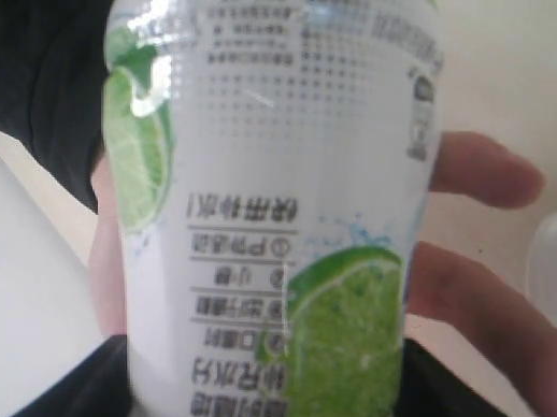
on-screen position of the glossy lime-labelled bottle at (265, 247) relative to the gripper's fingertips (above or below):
above
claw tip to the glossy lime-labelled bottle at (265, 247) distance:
5 cm
